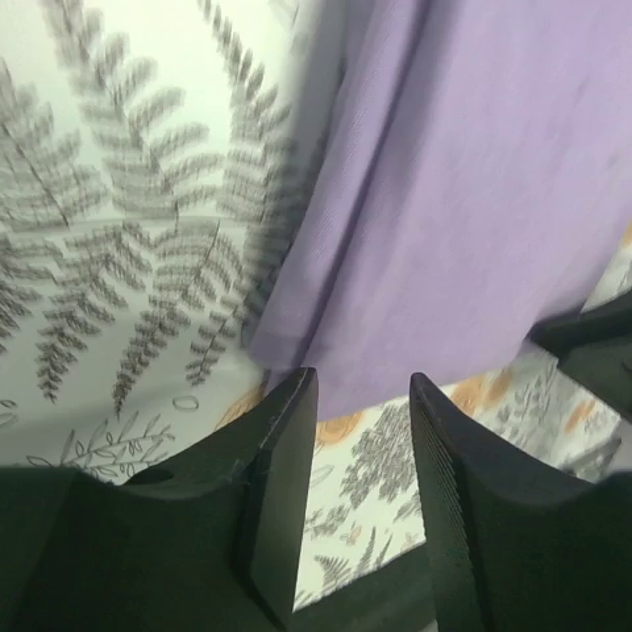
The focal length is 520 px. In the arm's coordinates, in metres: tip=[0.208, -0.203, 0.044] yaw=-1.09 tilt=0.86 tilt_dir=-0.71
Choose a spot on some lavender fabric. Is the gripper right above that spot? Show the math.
Lavender fabric: at (503, 128)
Where the gripper would land: (327, 363)
Error right in the image ≈ 0.070 m
Error up in the image ≈ 0.058 m
Image right, in the arm's axes = (cos(yaw), sin(yaw)) = (cos(-1.09), sin(-1.09)) = (0.462, -0.887)
Image up, in the arm's axes = (-sin(yaw), cos(yaw)) = (0.887, 0.462)
Move = error right × image right + error up × image up = 0.070 × (0.462, -0.887) + 0.058 × (0.887, 0.462) = (0.084, -0.035) m
Target = tip + move = (0.208, -0.203) + (0.084, -0.035) = (0.292, -0.238) m
Length of the move = √(0.084² + (-0.035)²) = 0.091 m
Lined up (within 0.02 m)? 0.091 ≥ 0.02, so no
